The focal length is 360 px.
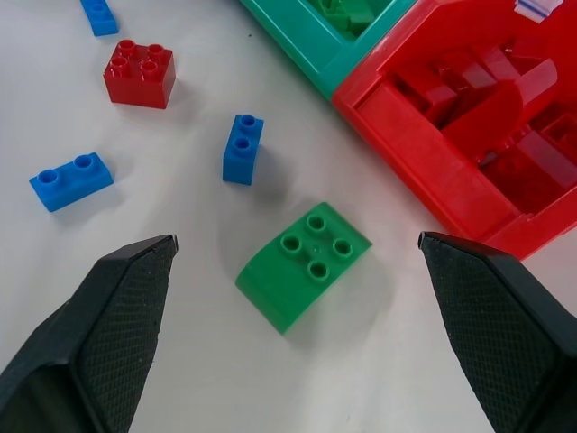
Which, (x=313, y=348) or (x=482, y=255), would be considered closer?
(x=482, y=255)

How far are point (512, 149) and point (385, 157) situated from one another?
62 millimetres

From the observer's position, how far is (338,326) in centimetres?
15.8

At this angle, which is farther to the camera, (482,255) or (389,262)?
(389,262)

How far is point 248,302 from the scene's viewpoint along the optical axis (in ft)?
0.520

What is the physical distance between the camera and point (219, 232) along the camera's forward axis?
0.578 ft

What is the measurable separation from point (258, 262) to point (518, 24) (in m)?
0.230

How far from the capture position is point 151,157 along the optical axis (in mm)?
195

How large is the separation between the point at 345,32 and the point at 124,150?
0.146 meters

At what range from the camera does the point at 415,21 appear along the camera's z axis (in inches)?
7.17

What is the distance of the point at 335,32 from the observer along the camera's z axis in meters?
0.205

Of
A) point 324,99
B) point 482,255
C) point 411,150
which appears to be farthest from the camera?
point 324,99

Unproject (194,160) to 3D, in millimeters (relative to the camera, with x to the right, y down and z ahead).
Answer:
(-50, -31, 198)

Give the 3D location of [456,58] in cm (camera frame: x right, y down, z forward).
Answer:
(9.8, -9.0, 20.2)

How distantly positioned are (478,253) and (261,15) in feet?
0.690

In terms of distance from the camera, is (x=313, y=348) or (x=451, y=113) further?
(x=451, y=113)

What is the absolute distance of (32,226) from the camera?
16.6 centimetres

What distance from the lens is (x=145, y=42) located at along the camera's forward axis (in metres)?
0.247

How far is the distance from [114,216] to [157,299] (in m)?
0.103

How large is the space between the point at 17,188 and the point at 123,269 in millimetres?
145

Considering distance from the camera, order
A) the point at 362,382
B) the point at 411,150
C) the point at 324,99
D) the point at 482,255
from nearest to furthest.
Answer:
the point at 482,255, the point at 362,382, the point at 411,150, the point at 324,99

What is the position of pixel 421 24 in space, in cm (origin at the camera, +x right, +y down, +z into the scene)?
(7.0, -9.8, 18.2)

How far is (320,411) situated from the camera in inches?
5.51
